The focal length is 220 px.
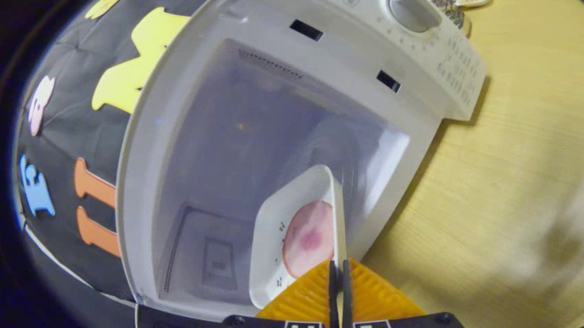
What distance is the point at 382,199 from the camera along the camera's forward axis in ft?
0.632

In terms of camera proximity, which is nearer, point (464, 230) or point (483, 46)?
point (464, 230)

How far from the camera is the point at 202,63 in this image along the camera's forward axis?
0.117m

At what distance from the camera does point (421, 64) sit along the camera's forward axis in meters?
0.121

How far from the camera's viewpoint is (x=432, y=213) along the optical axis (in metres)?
0.173

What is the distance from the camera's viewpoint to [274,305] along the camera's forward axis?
8.3 cm

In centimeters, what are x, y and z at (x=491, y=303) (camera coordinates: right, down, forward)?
(14.6, 12.3, 7.8)

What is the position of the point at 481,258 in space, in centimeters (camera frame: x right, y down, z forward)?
(14.7, 8.5, 10.9)

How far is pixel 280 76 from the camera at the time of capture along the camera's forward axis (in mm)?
163

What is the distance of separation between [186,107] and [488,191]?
243 mm

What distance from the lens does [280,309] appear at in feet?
0.261

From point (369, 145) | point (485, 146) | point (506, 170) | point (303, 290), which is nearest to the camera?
point (303, 290)

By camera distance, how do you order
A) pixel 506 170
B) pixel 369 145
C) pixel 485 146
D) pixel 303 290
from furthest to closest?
pixel 369 145
pixel 485 146
pixel 506 170
pixel 303 290

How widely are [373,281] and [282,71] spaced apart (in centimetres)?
17.0

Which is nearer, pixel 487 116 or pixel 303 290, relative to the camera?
pixel 303 290

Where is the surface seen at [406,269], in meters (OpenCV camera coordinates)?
(0.108, 0.118, 0.169)

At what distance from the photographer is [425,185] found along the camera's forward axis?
0.634 ft

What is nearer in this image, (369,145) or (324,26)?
(324,26)

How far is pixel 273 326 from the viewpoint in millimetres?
60

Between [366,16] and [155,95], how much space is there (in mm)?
141

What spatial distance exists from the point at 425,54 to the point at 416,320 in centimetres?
17.9

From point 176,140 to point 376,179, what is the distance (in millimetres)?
174

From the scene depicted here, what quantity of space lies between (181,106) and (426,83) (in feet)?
0.585
